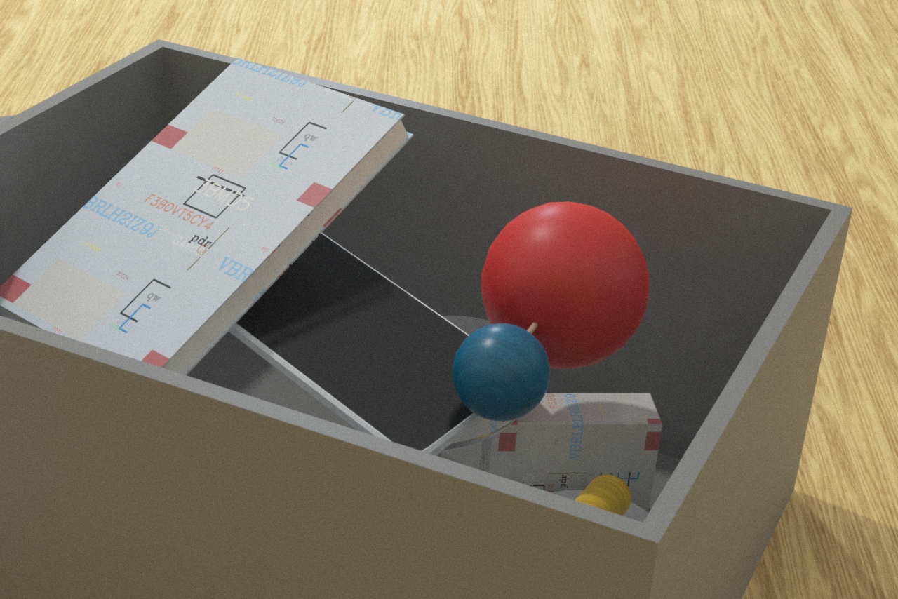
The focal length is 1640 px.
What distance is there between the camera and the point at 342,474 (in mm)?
606

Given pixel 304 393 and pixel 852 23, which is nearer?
pixel 304 393

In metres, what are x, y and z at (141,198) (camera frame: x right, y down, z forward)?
(-0.152, -0.050, 0.808)

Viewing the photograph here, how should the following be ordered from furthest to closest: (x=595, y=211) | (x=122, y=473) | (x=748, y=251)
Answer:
(x=748, y=251) > (x=595, y=211) > (x=122, y=473)

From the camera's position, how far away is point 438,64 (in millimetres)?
1385

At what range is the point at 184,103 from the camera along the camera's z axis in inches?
36.75

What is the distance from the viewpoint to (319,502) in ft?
2.024

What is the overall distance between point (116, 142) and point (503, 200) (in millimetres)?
218

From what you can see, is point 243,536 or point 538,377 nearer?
point 243,536

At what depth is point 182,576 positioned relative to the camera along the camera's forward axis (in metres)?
0.668

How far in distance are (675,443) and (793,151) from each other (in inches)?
17.80

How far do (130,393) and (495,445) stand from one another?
222 millimetres

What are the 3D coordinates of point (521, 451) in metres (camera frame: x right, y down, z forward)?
(0.036, 0.074, 0.801)

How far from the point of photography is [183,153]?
82.1cm

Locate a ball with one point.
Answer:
(501,372)

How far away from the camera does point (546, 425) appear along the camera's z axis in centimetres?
79.5

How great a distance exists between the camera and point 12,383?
66.1 cm

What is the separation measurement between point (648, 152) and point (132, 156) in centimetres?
47.0
